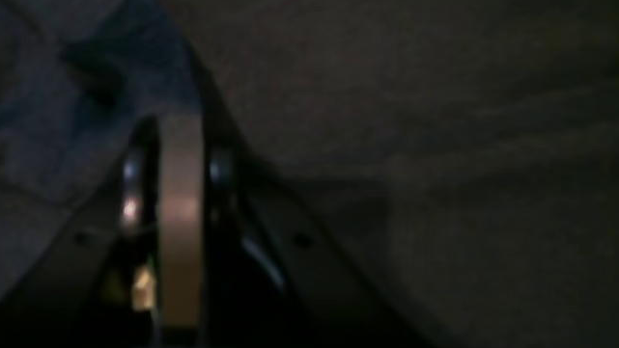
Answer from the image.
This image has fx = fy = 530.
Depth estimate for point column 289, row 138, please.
I'd estimate 20.1 centimetres.
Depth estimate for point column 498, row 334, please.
I'd estimate 21.8 centimetres.
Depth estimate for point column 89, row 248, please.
I'd estimate 7.5 centimetres.
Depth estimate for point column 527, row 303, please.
I'd estimate 21.8 centimetres.
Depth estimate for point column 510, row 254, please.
I'd estimate 21.6 centimetres.
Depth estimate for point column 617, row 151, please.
I'd estimate 21.7 centimetres.
